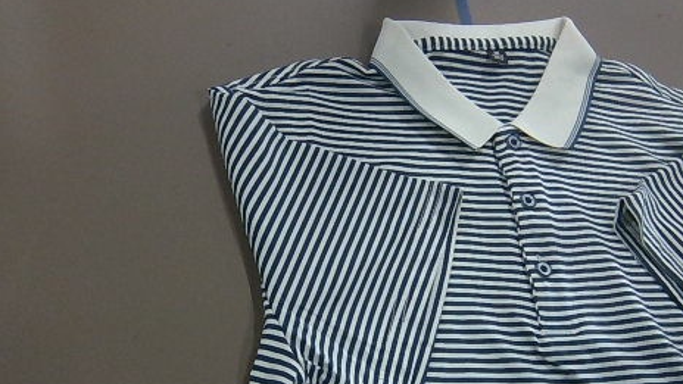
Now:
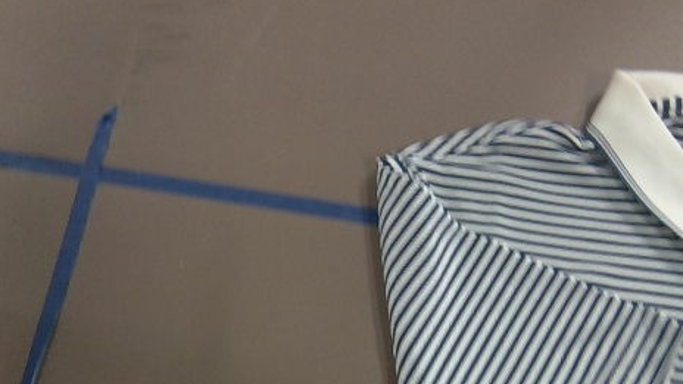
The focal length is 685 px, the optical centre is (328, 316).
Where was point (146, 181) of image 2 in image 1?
out of view
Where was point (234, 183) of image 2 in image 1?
out of view
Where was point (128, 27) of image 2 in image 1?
out of view
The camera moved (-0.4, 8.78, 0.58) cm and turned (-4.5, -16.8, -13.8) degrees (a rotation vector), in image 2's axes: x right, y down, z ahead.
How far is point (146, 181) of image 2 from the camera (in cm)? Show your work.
Match in image 1: out of view, so can't triangulate
Estimated depth ≈ 37.6 cm
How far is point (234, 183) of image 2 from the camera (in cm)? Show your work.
Match in image 1: out of view, so can't triangulate
Estimated depth ≈ 37.6 cm
